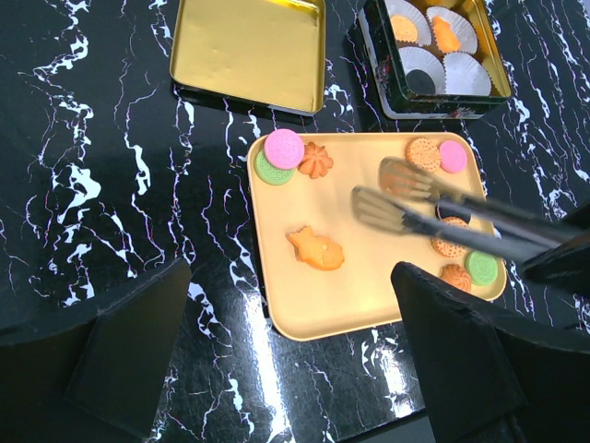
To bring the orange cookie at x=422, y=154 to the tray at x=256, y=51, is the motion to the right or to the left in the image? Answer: left
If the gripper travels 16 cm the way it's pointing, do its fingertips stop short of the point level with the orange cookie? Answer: yes
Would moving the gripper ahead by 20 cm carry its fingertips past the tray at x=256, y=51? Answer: no
